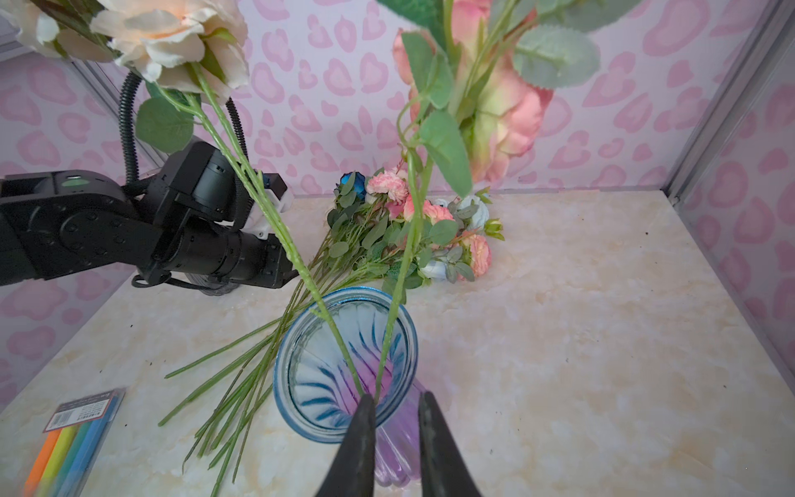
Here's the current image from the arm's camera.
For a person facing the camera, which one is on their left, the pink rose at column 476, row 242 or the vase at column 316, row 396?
the pink rose
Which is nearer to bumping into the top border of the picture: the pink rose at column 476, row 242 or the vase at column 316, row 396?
the pink rose
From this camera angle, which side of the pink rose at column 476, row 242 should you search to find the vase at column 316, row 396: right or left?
left
